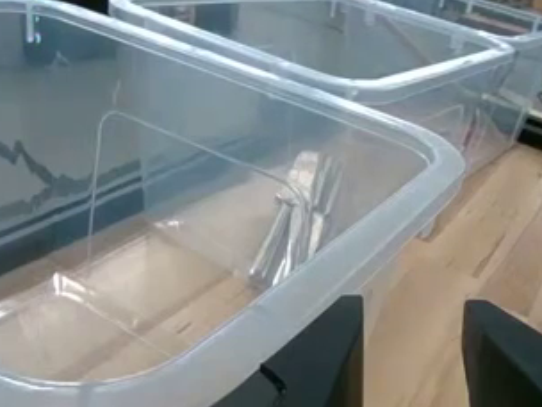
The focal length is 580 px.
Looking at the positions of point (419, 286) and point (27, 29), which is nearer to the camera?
point (27, 29)

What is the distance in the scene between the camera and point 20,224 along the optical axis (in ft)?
1.244

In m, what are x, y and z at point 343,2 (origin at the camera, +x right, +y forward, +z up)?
(0.065, 0.517, 0.178)

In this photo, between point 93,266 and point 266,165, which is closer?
point 266,165

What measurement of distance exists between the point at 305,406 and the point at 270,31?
454mm

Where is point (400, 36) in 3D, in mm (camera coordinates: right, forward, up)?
(112, 495, 144)

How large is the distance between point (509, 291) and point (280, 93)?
243 millimetres

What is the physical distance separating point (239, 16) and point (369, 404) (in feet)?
0.989

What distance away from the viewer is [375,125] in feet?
0.768

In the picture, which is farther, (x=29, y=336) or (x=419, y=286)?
(x=419, y=286)

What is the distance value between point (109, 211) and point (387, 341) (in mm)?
212

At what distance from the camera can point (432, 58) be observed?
48.4 centimetres

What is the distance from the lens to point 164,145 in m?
0.356

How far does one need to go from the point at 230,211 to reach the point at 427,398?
155 mm

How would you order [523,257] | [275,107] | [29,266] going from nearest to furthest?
[275,107]
[29,266]
[523,257]

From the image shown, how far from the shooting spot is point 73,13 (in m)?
0.313

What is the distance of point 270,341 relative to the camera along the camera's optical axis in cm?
12.5

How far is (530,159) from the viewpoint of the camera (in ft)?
2.117

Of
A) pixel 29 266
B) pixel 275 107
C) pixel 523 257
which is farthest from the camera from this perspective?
pixel 523 257

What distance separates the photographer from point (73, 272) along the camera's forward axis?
1.218 ft

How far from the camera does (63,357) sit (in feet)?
1.002

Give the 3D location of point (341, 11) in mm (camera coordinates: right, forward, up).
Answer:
(64, 521, 171)
